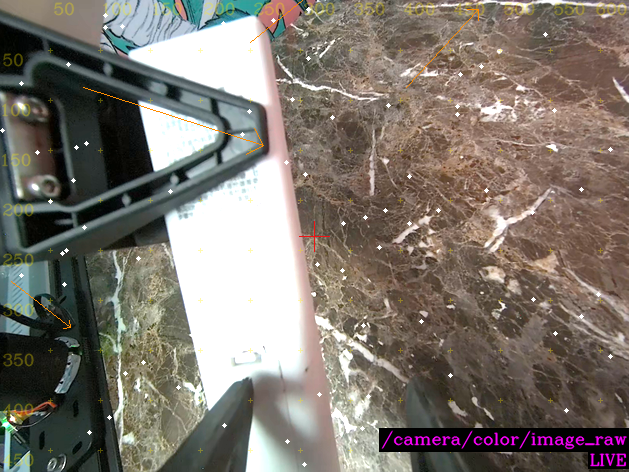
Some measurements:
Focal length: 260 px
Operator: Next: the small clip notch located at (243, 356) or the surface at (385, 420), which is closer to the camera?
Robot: The small clip notch located at (243, 356)
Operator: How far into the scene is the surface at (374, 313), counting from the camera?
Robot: 21.3 cm
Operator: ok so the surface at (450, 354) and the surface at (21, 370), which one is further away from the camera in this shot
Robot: The surface at (21, 370)
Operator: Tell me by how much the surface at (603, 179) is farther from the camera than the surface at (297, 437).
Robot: 10.1 cm
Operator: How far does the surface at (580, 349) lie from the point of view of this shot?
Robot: 15.7 cm
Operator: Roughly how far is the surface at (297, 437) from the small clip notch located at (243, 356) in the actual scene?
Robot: 3.4 cm
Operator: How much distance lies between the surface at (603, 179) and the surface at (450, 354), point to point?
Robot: 17.4 cm
